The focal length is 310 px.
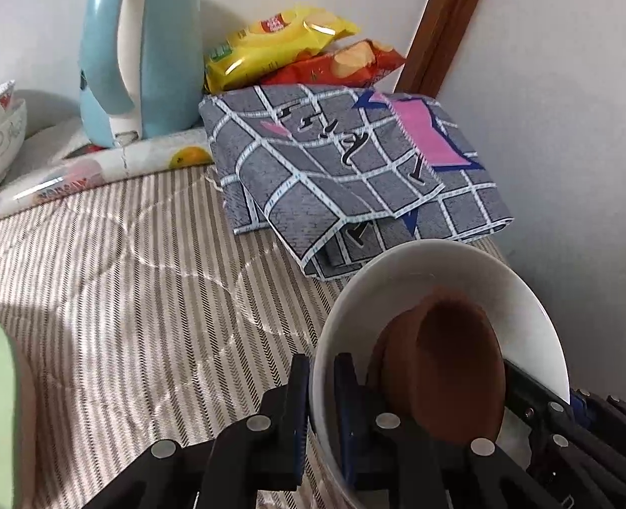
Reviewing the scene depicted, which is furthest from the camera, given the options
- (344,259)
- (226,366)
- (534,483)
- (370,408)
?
(344,259)

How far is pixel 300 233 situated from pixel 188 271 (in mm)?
87

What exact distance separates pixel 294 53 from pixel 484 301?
1.012ft

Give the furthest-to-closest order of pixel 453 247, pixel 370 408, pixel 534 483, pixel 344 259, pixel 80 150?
pixel 80 150 → pixel 344 259 → pixel 453 247 → pixel 370 408 → pixel 534 483

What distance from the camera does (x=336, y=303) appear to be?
9.6cm

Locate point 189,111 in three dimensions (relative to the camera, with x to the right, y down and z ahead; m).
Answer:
(-0.127, -0.151, 0.278)

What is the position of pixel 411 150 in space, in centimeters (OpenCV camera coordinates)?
(9.1, -9.8, 26.6)

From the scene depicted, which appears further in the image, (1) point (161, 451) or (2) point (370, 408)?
(2) point (370, 408)

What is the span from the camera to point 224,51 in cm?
28.3

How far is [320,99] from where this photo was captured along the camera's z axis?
9.79 inches

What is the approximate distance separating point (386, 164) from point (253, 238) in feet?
0.435

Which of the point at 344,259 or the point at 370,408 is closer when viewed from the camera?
the point at 370,408

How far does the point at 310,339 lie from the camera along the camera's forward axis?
0.630 feet

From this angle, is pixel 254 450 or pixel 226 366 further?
pixel 226 366

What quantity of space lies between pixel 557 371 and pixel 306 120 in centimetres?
25.0

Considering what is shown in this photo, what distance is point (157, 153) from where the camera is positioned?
0.236m

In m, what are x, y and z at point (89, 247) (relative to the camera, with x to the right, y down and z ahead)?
(-0.175, -0.010, 0.196)

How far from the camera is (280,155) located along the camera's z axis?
19.4 centimetres

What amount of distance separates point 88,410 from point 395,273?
0.189 meters

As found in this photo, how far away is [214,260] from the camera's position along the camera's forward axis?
213mm

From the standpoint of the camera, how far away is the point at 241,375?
6.65 inches

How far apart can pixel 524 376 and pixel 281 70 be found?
0.352 meters

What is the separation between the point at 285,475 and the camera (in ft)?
0.198
